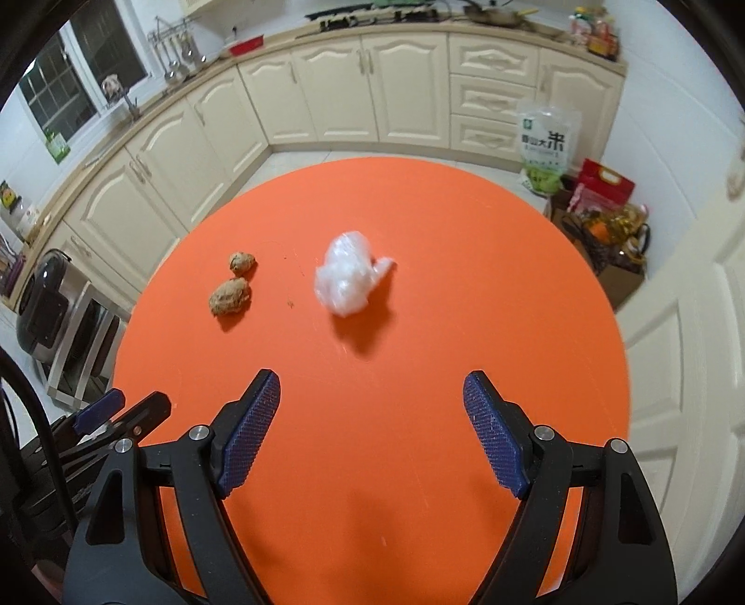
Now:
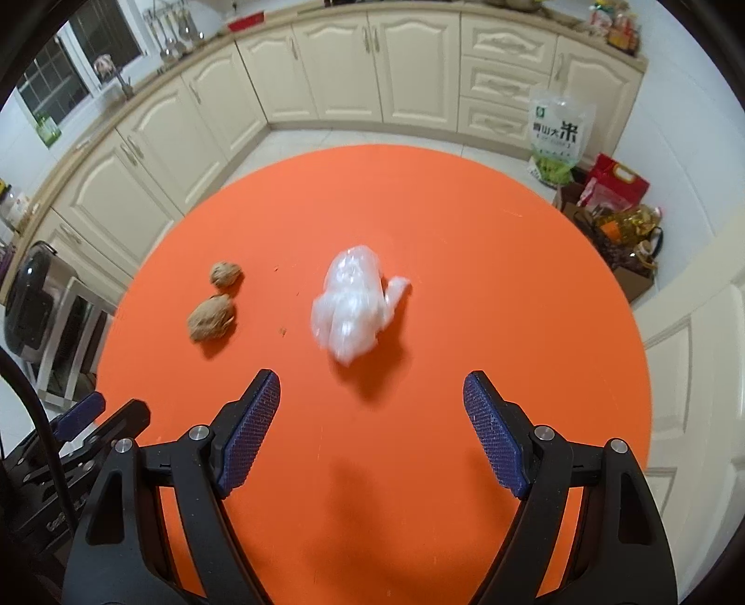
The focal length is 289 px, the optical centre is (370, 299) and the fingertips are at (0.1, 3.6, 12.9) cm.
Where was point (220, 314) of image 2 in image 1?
[238, 292]
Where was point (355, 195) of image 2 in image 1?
[350, 198]
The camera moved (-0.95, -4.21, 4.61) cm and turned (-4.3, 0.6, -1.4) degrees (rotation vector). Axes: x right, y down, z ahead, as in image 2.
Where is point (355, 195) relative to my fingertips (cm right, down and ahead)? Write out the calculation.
Same point in image 1: (350, 198)
Lens distortion: small
With the camera's turn undone = (350, 198) rotated by (4.3, -0.6, 1.4) degrees = (349, 172)
Disparity in y = 172 − 195 = -23 px
Pixels from centre = 172 − 299 = -127 px
Depth = (focal length × move down − pixels from centre × move ahead) ÷ disparity = (289 × (-4.21) − (-127) × 4.61) ÷ (-23) = (-1216.69 − (-585.47)) ÷ (-23) = -631.22 ÷ (-23) = 27.4 cm
Right of the camera ≈ -1.5 cm
Down from the camera ≈ -10.4 cm
Offset = (right, down, depth) − fingertips = (-1.5, -10.4, 27.4) − (0.1, 3.6, 12.9) = (-1.6, -14.0, 14.5) cm
Is that point where the fingertips would close? no
